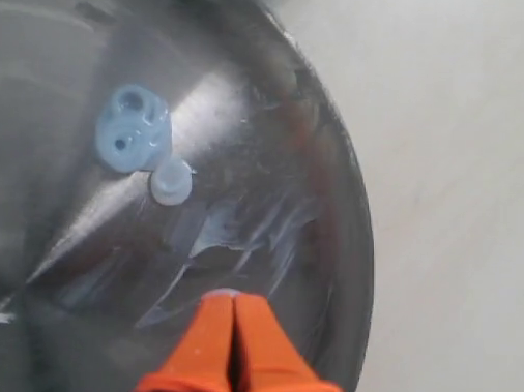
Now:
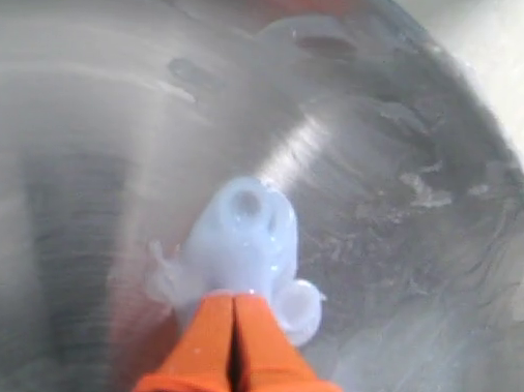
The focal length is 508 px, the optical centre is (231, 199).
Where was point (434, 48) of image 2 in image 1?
[266, 2]
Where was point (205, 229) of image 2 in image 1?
[104, 118]
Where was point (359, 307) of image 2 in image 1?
[221, 182]
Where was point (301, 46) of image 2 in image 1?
out of view
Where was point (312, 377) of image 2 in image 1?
on the gripper
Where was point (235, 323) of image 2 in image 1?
on the gripper
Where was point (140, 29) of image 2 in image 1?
out of view
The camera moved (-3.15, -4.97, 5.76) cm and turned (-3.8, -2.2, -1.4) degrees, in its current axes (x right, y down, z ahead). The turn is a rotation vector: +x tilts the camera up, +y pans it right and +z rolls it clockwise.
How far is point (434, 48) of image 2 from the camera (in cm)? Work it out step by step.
Same point in image 1: (266, 2)
Lens distortion: small
With the camera's turn undone = (266, 2) rotated by (3.8, 2.2, 1.4) degrees = (292, -37)
Disparity in x = 292 - 434 = -142 px
Pixels from centre = 292 - 231 = 61 px
Depth = (focal length · move right - pixels from centre · move ahead) / disparity = (508 · (-3.15) - 61 · 5.76) / (-142) = (-1600.2 - 351.36) / (-142) = -1951.56 / (-142) = 13.7 cm
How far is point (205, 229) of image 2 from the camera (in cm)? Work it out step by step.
Same point in image 1: (104, 118)
Lens distortion: small
With the camera's turn undone = (104, 118) rotated by (3.8, 2.2, 1.4) degrees = (125, 81)
Disparity in y = 81 - 229 = -148 px
Pixels from centre = 81 - 199 = -118 px
Depth = (focal length · move down - pixels from centre · move ahead) / disparity = (508 · (-4.97) - (-118) · 5.76) / (-148) = (-2524.76 - (-679.68)) / (-148) = -1845.08 / (-148) = 12.5 cm
